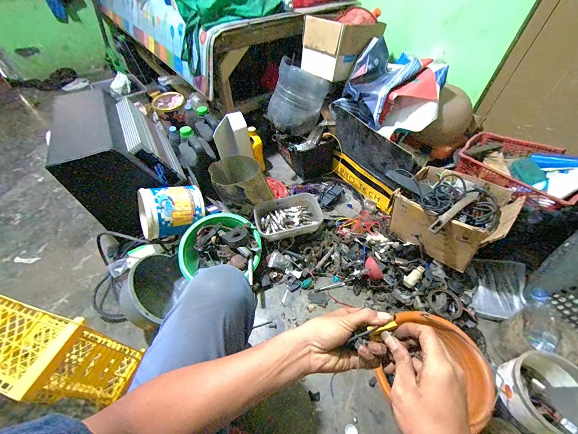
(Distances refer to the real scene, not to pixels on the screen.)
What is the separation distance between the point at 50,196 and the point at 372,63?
155.8 centimetres

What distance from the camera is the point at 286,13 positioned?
100.2cm

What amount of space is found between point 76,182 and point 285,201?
68.2 centimetres

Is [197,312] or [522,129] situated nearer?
[197,312]

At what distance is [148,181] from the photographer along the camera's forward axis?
2.932 ft

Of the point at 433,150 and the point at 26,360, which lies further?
the point at 433,150

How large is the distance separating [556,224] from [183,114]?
4.786 feet

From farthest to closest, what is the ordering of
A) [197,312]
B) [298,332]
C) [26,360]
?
[26,360]
[197,312]
[298,332]

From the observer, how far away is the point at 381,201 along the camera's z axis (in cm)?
107.3

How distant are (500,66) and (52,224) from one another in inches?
73.40

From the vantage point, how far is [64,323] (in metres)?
0.505

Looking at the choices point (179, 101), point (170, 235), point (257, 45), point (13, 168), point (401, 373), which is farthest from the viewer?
point (13, 168)

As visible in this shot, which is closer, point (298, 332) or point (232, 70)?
point (298, 332)

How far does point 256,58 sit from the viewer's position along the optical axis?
106.9 cm

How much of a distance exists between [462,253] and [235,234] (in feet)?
2.402

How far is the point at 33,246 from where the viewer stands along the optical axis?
985 mm

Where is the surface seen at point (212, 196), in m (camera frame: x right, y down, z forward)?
(-0.327, -0.086, 1.045)

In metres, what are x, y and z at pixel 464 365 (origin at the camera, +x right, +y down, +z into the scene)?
(0.426, 0.361, 0.592)

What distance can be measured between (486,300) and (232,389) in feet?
2.887

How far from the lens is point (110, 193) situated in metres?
0.828

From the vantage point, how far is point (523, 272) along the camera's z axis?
829 millimetres

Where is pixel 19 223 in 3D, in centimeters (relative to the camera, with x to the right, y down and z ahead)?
(-117.9, 2.6, 106.6)

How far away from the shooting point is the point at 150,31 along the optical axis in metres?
1.278
